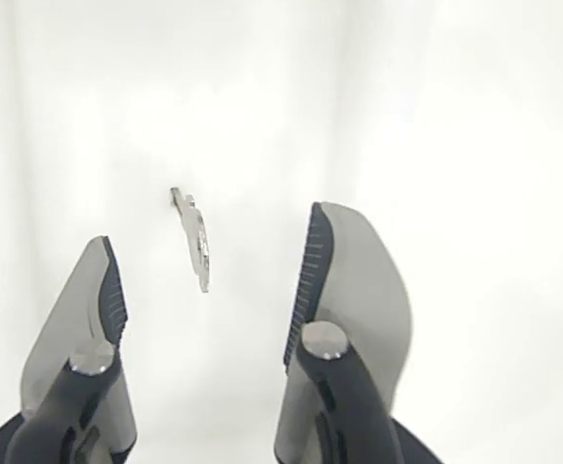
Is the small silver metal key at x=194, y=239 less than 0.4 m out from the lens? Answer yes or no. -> Yes.
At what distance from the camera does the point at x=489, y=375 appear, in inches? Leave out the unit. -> 11.4
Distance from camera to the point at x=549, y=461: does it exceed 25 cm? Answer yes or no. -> Yes.
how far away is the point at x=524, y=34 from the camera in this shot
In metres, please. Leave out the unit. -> 0.222
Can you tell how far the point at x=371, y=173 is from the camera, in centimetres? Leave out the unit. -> 22.1
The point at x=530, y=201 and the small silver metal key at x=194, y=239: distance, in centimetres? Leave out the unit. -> 16.8
